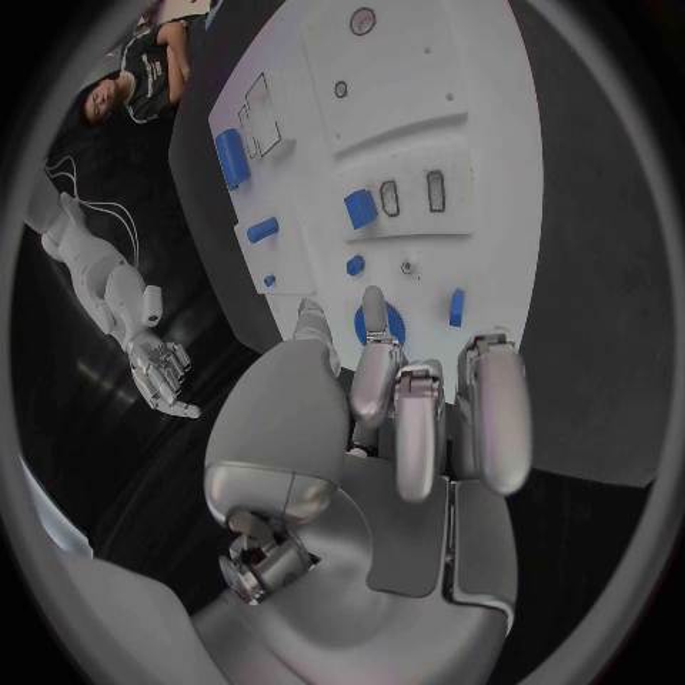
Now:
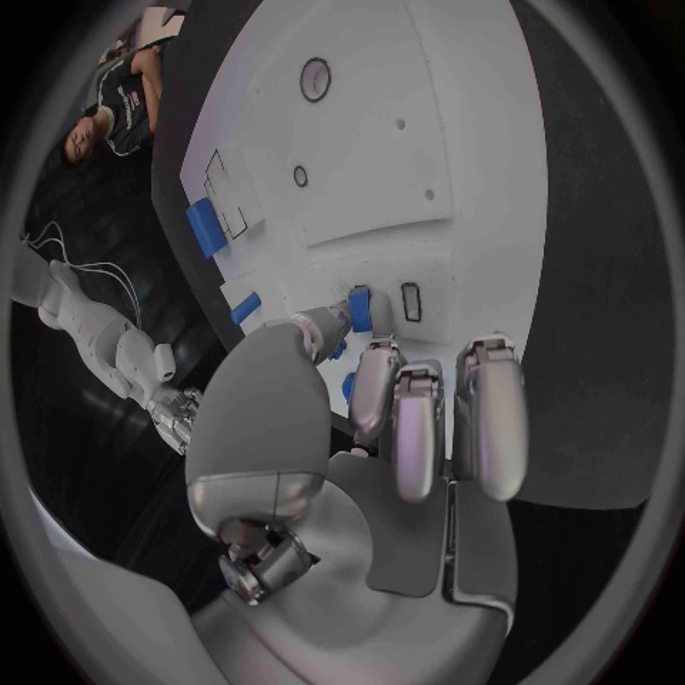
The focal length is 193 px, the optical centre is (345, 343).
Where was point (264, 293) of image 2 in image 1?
[283, 218]
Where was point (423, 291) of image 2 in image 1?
[446, 179]
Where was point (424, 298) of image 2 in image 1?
[448, 186]
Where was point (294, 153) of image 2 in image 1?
[338, 72]
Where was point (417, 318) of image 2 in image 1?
[441, 208]
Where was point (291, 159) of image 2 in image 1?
[334, 76]
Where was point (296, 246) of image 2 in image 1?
[325, 159]
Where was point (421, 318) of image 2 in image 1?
[445, 208]
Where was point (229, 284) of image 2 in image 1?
[244, 217]
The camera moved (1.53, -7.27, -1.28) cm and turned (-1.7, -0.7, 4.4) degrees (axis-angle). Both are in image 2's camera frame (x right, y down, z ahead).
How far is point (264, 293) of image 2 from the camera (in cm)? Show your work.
Match in image 1: (283, 218)
Lens distortion: too large to triangulate
Estimated depth: about 20.7 cm
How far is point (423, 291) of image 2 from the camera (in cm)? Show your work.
Match in image 1: (446, 179)
Lens distortion: too large to triangulate
Estimated depth: about 11.2 cm
